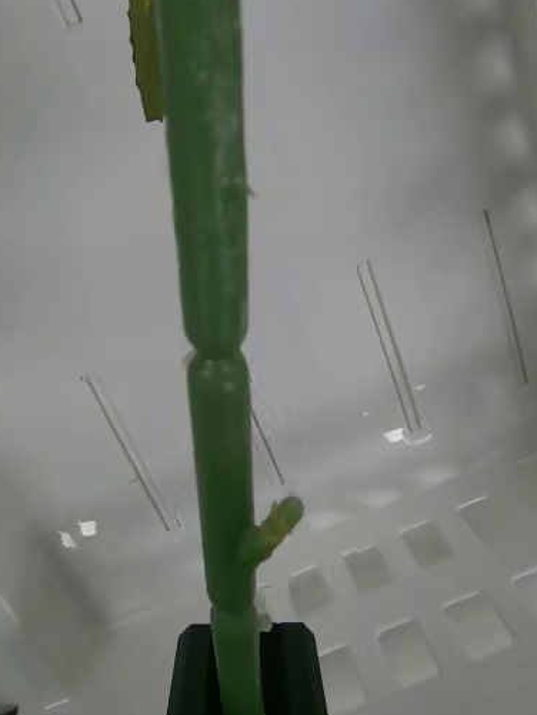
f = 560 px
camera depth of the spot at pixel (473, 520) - 0.221 metres
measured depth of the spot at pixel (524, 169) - 0.200 metres
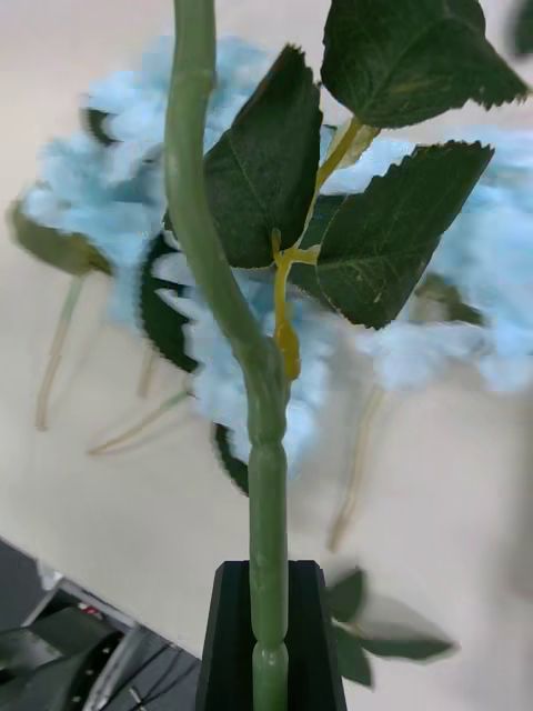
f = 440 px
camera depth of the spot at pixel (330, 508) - 0.354 metres
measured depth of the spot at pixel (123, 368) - 0.419 metres
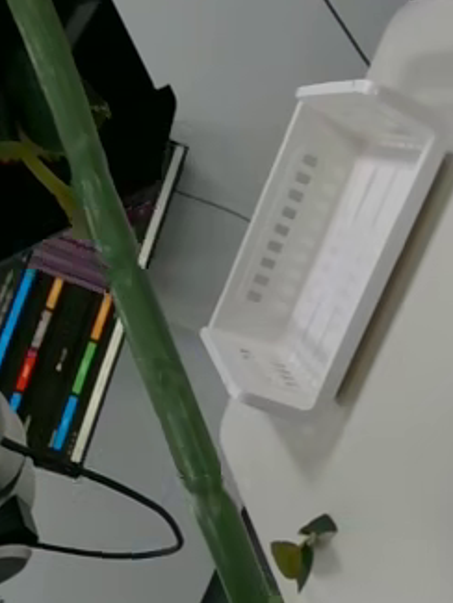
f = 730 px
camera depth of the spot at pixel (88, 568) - 2.761 metres
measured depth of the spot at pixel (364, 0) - 2.428 metres
